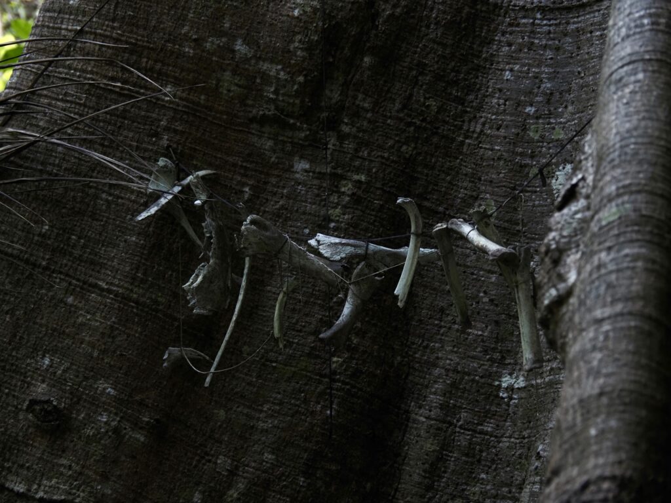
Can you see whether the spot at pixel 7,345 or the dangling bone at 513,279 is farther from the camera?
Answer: spot at pixel 7,345
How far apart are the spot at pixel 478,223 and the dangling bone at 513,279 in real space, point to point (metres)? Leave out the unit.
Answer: 0.12
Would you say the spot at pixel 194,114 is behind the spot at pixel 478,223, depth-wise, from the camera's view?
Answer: Yes.
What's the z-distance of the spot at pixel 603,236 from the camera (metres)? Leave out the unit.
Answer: 1.42
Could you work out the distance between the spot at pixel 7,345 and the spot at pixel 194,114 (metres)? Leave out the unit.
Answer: 0.55
